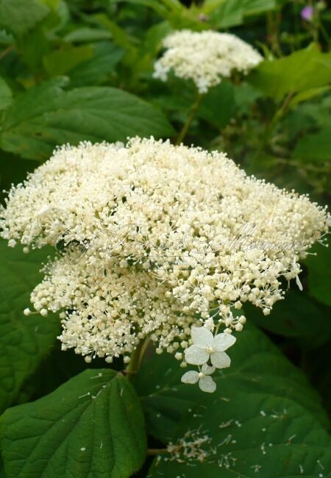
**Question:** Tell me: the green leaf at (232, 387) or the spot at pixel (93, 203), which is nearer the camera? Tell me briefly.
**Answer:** Going with the spot at pixel (93, 203).

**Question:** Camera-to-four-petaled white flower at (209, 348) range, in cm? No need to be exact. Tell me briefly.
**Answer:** Roughly 37 cm from the viewpoint.

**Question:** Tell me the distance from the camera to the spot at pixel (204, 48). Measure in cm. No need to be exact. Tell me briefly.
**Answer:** I'd estimate 55 cm.

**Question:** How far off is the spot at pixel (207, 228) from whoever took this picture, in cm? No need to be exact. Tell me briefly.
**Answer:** The camera is 39 cm from the spot at pixel (207, 228).

